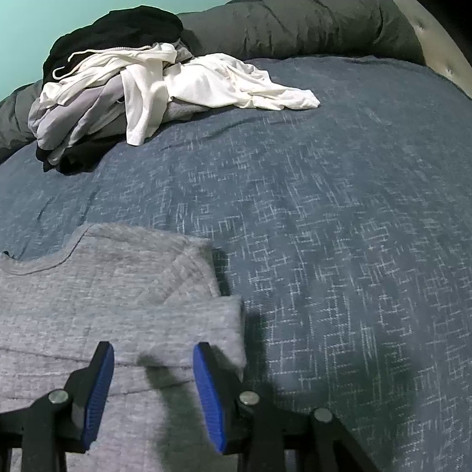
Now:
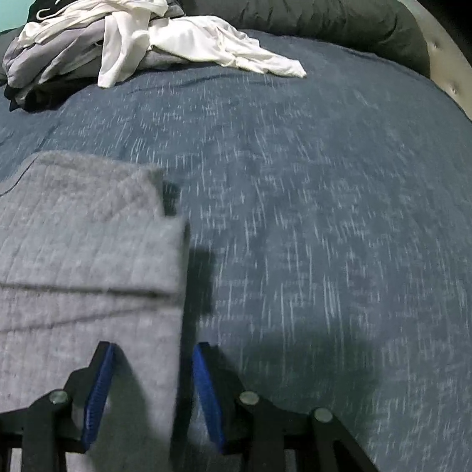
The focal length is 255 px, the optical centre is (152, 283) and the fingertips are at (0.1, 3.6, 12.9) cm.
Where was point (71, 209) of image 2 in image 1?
[129, 282]
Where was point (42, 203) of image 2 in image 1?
[99, 276]
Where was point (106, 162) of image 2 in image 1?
[155, 235]
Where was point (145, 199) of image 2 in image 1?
[200, 274]
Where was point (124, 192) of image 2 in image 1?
[180, 270]
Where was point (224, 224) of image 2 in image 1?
[271, 287]
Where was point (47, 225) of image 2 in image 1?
[108, 299]
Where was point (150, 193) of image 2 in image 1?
[204, 268]
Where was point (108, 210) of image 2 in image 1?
[168, 287]
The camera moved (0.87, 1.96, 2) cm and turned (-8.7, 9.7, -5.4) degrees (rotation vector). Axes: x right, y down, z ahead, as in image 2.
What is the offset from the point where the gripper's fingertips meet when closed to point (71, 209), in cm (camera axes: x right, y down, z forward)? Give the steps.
Same point in image 1: (129, 282)
Lens distortion: too large to triangulate
Depth ≈ 16.2 cm
Right of the camera ≈ -5.5 cm
Down from the camera ≈ -5.1 cm
From the fingertips = (right, down, depth) − fingertips = (-5.5, -5.1, 16.2) − (0.1, 3.6, 12.9) = (-5.6, -8.7, 3.3) cm
Between the fingers? no
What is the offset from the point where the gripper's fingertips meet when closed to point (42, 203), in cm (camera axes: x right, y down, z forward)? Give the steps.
Same point in image 1: (99, 276)
Lens distortion: too large to triangulate
Depth ≈ 17.4 cm
Right of the camera ≈ -8.4 cm
Down from the camera ≈ -6.1 cm
From the fingertips = (right, down, depth) − fingertips = (-8.4, -6.1, 17.4) − (0.1, 3.6, 12.9) = (-8.5, -9.7, 4.5) cm
Between the fingers? no
